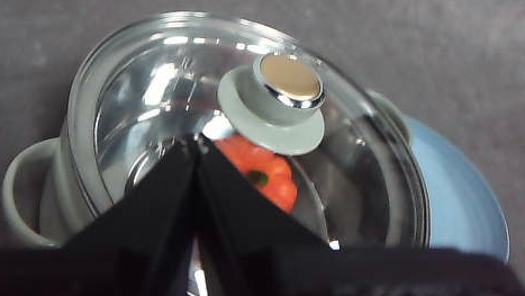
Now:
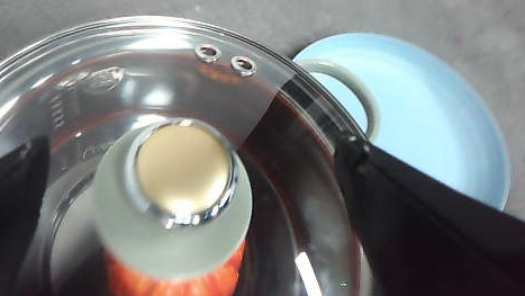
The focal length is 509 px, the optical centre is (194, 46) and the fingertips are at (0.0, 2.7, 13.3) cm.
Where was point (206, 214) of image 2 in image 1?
[299, 103]
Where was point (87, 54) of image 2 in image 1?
[208, 38]
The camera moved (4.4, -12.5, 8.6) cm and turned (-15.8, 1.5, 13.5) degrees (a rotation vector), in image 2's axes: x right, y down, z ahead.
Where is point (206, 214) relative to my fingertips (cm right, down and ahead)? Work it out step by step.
In image 1: (299, 103)
Lens distortion: small
With the camera's turn undone = (299, 103) rotated by (15.8, -1.5, -13.5) degrees = (280, -62)
Shift in y = -62 - 214 = -276 px
Pixels from centre = -62 - 46 = -108 px
Depth = (focal length × move down - pixels from centre × move ahead) / shift = (509 × (-12.5) - (-108) × 8.6) / (-276) = (-6362.5 - (-928.8)) / (-276) = -5433.7 / (-276) = 19.7 cm
Right of the camera = (x - centre x) × depth / focal length = (206 - 194) × 19.7 / 509 = 0.5 cm
Down from the camera = (y - centre y) × depth / focal length = (214 - 46) × 19.7 / 509 = 6.5 cm
From the fingertips = (right, down, depth) - fingertips = (0.5, 6.5, 19.7) - (0.0, 2.7, 13.3) = (0.5, 3.8, 6.4) cm
Would the fingertips close on that exact spot? no
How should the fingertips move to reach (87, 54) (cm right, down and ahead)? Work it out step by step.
In image 1: (208, 38)
Lens distortion: small
With the camera's turn undone = (208, 38) rotated by (15.8, -1.5, -13.5) degrees = (176, -107)
Shift in y = -107 - 54 = -161 px
Pixels from centre = -107 - 46 = -153 px
Depth = (focal length × move down - pixels from centre × move ahead) / shift = (509 × (-12.5) - (-153) × 8.6) / (-161) = (-6362.5 - (-1315.8)) / (-161) = -5046.7 / (-161) = 31.3 cm
Right of the camera = (x - centre x) × depth / focal length = (87 - 194) × 31.3 / 509 = -6.6 cm
Down from the camera = (y - centre y) × depth / focal length = (54 - 46) × 31.3 / 509 = 0.5 cm
From the fingertips = (right, down, depth) - fingertips = (-6.6, 0.5, 31.3) - (0.0, 2.7, 13.3) = (-6.6, -2.2, 18.0) cm
Would the fingertips close on that exact spot? no
